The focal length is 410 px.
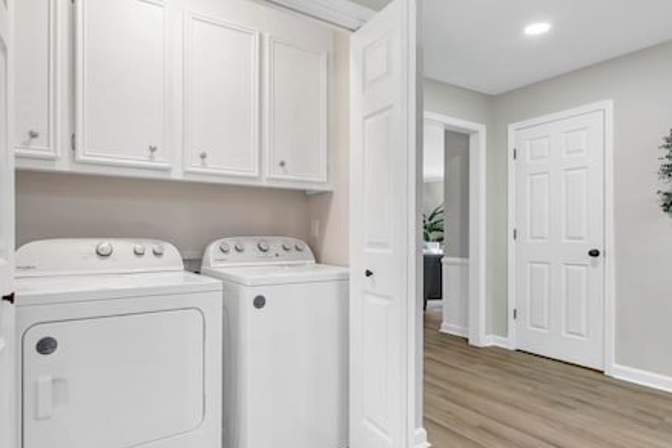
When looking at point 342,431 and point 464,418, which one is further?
point 464,418

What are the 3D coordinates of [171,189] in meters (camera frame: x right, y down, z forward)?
(-0.93, -0.19, 2.23)

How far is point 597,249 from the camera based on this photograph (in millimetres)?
3451

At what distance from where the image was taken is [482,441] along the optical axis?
7.24 feet

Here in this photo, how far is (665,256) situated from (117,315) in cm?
360

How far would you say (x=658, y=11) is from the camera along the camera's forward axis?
108 inches

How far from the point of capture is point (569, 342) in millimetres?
3595

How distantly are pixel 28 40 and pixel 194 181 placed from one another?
89 cm

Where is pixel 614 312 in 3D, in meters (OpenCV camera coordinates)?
(2.20, 0.71, 3.34)

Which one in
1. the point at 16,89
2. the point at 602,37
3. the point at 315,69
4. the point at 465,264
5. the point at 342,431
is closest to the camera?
the point at 16,89

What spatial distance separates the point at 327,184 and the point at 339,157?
173 millimetres

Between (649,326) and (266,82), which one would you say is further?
(649,326)

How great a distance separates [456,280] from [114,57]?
3836 millimetres

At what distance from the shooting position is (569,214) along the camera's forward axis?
364 cm

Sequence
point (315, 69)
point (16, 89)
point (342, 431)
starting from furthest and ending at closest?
point (315, 69)
point (342, 431)
point (16, 89)

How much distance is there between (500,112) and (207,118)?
3.21 m

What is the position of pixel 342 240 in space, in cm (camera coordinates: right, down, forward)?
(3, 9, 230)

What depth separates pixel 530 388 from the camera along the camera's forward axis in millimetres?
3001

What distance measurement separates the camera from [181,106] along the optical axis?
1.97 meters

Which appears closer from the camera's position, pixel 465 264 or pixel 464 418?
pixel 464 418

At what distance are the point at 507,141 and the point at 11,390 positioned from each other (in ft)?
13.7

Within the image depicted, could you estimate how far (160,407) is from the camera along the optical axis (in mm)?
1495

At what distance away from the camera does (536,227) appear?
388 centimetres
